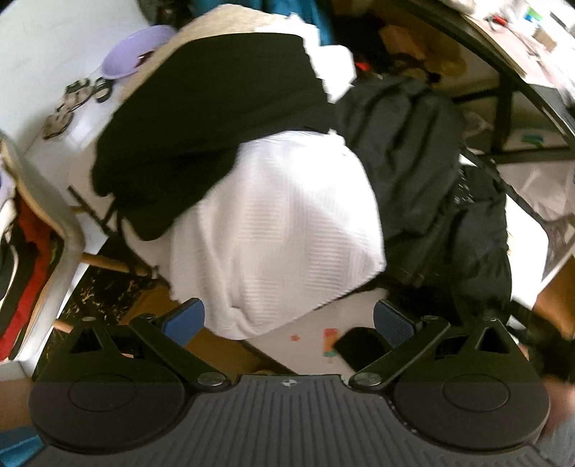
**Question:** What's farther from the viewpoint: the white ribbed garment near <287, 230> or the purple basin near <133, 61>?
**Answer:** the purple basin

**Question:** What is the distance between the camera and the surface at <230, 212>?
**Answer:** approx. 32.3 centimeters

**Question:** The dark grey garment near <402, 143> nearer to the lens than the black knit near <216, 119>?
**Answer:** no

